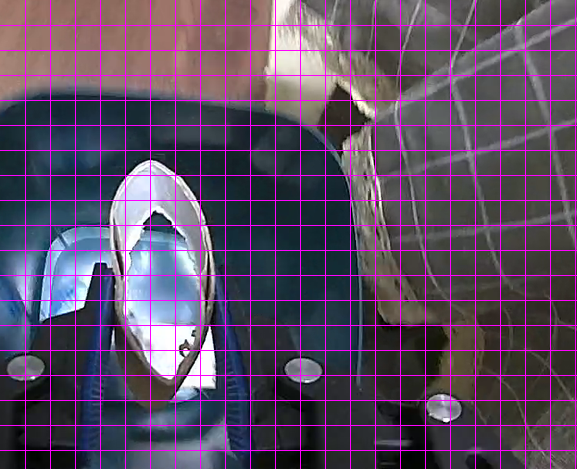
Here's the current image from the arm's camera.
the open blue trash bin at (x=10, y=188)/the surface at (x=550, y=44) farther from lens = The open blue trash bin at (x=10, y=188)
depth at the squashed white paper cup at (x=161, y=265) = 48 centimeters
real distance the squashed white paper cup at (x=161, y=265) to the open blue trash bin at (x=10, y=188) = 22 centimeters
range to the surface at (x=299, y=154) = 29 centimeters
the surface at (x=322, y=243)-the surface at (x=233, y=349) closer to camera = The surface at (x=233, y=349)
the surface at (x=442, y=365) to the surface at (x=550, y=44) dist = 29 centimeters
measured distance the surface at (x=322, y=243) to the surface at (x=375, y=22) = 15 centimeters
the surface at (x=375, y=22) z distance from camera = 28 centimeters
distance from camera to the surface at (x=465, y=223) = 21 centimeters
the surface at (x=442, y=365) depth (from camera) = 37 centimeters
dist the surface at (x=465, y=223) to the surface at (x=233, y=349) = 14 centimeters
